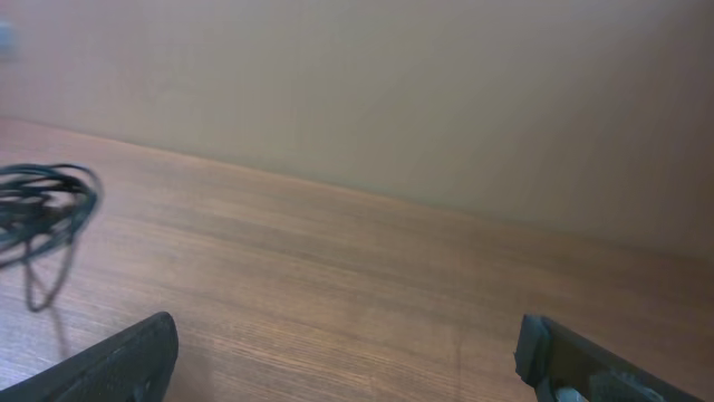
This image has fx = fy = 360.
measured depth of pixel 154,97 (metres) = 0.64
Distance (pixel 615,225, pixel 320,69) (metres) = 0.55
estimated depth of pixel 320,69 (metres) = 0.58
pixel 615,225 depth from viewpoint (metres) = 0.59
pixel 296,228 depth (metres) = 0.49
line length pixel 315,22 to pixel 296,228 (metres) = 0.31
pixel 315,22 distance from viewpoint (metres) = 0.55
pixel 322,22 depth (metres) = 0.55
